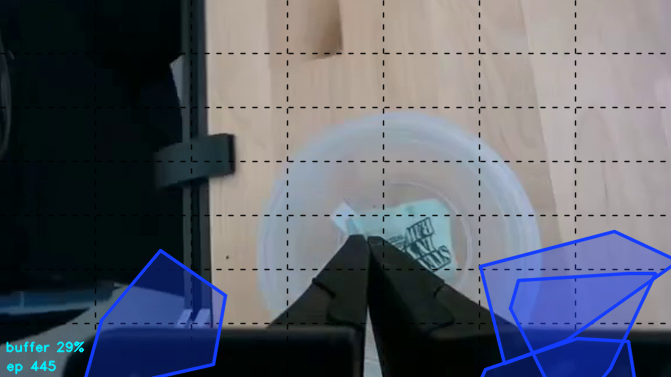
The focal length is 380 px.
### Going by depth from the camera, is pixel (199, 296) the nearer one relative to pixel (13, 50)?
yes

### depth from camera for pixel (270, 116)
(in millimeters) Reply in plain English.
That's 222 mm.

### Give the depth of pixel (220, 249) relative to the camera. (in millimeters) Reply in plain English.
Depth: 222 mm.

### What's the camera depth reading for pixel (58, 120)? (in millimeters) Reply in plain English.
Its depth is about 504 mm.

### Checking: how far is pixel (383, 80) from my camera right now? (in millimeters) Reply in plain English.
Maybe 204 mm.

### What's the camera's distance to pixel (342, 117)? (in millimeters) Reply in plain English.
I'd say 209 mm.

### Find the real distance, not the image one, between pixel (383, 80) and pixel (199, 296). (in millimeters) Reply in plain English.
It's about 164 mm.

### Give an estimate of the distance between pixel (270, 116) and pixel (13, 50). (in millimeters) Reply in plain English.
Around 536 mm.

